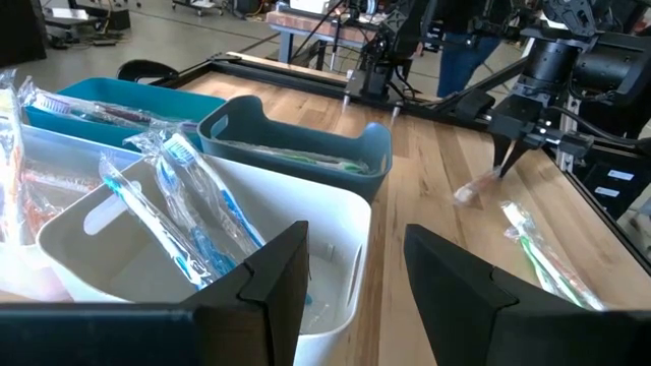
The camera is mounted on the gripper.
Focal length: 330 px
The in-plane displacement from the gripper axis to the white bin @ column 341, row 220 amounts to 0.1 cm right and 7.3 cm down.
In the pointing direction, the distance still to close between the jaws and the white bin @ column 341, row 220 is 16.8 cm.
